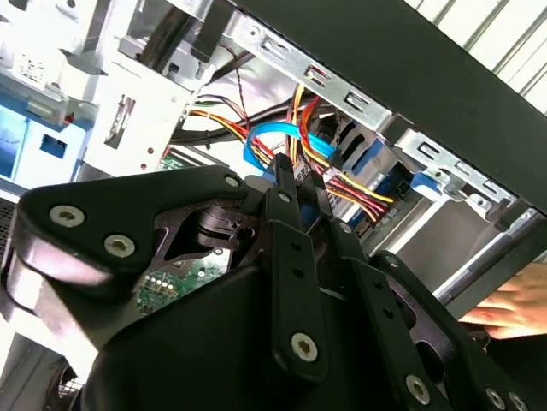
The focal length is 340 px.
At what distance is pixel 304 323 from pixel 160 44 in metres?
0.149

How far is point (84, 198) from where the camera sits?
0.244 feet

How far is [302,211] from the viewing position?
0.144 meters

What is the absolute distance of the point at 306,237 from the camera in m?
0.098

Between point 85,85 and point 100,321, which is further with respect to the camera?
point 85,85

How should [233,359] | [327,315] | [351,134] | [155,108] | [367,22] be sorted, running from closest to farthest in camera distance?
[233,359], [327,315], [367,22], [155,108], [351,134]

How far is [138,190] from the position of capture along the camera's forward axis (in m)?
0.085

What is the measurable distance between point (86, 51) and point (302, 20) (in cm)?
9.6

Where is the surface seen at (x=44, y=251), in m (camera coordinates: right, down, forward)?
(-0.043, 0.009, 0.064)

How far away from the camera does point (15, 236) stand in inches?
2.58

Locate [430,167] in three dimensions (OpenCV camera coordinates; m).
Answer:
(0.088, -0.020, 0.187)

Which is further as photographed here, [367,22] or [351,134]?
[351,134]

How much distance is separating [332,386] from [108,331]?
0.045 m

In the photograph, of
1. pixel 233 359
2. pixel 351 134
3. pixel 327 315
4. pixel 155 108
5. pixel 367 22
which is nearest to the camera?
pixel 233 359

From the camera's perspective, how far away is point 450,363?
0.091 m

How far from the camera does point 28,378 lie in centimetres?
33.6

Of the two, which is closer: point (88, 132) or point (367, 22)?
point (367, 22)

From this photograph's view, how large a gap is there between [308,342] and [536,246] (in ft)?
0.660

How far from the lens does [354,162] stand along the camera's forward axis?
0.799ft

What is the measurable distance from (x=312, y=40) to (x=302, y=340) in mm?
120

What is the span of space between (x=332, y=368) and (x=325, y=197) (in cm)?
8.2

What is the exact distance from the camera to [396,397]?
6.3 centimetres

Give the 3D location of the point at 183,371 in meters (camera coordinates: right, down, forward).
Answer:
(-0.015, 0.029, 0.058)
